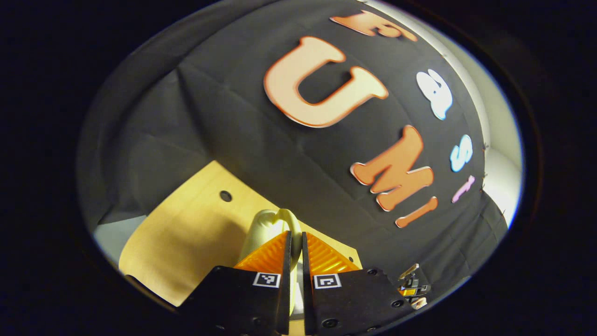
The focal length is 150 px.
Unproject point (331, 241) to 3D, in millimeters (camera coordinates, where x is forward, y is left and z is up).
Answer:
(819, -211, -499)

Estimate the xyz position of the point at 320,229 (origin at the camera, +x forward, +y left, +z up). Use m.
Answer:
(0.793, -0.131, -0.382)

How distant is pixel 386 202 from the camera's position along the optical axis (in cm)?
56.8

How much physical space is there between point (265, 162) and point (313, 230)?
0.53 metres

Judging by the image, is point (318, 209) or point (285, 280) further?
point (318, 209)

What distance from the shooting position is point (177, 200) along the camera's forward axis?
0.36 metres

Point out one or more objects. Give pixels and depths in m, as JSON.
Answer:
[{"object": "table", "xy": [186, 233], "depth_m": 0.309}]

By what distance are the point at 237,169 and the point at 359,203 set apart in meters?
0.55

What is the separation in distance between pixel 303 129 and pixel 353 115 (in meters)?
0.16

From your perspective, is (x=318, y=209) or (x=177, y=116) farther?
(x=318, y=209)

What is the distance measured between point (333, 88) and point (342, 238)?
0.92m

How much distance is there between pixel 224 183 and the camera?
1.968ft

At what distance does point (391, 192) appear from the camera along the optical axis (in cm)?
53.1

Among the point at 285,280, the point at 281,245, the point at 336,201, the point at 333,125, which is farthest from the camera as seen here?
the point at 336,201

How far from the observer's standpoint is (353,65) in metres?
0.28

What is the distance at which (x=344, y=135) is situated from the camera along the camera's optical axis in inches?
17.15

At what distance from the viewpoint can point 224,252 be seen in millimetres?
354

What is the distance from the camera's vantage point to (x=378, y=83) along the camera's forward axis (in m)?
0.30
